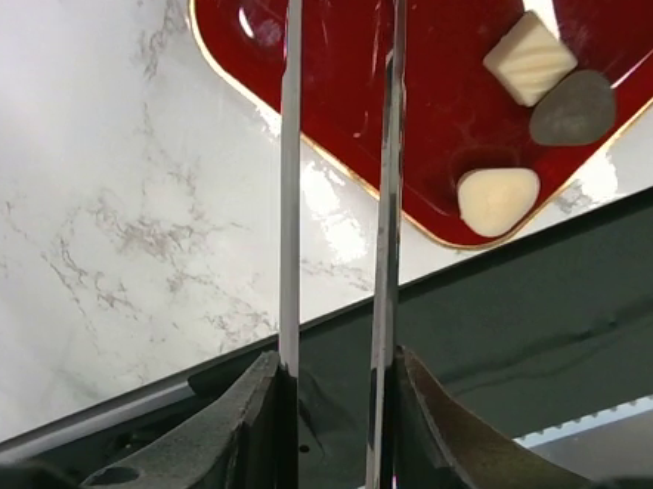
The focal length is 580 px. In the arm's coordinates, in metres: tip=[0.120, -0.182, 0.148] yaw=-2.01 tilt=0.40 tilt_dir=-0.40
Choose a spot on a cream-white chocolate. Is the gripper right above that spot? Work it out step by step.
Cream-white chocolate: at (497, 195)
Spot straight below the gripper: (343, 196)
Error right in the image ~ 0.066 m
Error up in the image ~ 0.007 m
Image right, in the arm's axes = (cos(yaw), sin(yaw)) = (cos(-2.01), sin(-2.01)) = (-0.425, -0.905)
Image up, in the arm's axes = (-sin(yaw), cos(yaw)) = (0.905, -0.425)
Move = error right * image right + error up * image up = 0.066 * (-0.425, -0.905) + 0.007 * (0.905, -0.425) = (-0.022, -0.063) m
Goal = tip + move = (0.120, -0.182) + (-0.022, -0.063) = (0.098, -0.245) m
Length of the move = sqrt((-0.022)**2 + (-0.063)**2) = 0.067 m
Lined up (within 0.02 m)? 0.067 >= 0.02, so no
